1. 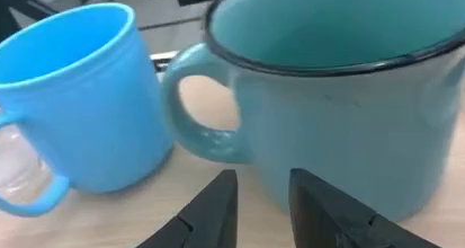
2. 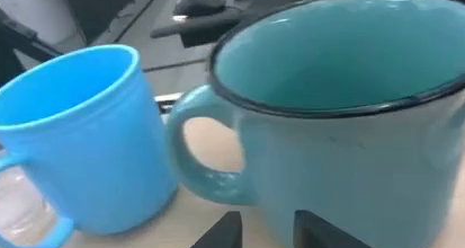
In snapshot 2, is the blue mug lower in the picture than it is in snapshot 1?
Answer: yes
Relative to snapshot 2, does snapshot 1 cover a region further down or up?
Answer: down
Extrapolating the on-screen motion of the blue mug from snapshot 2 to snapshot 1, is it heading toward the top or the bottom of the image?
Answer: the top
